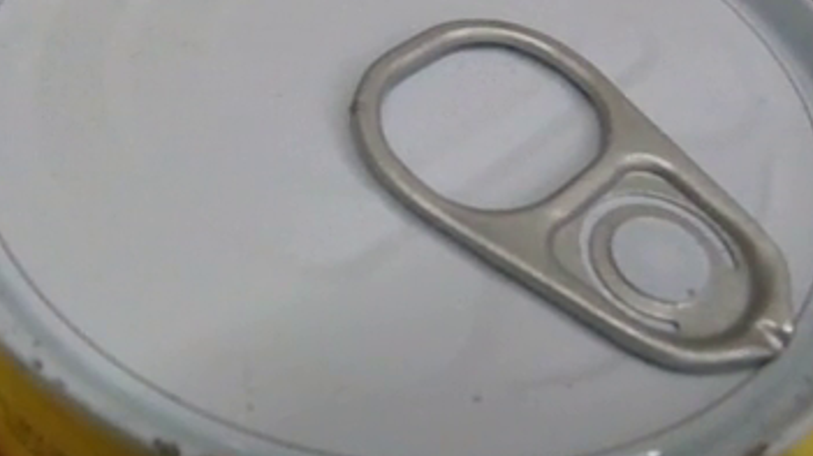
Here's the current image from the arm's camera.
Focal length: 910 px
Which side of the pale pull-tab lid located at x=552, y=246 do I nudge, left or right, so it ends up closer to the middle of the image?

right

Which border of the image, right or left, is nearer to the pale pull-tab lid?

right

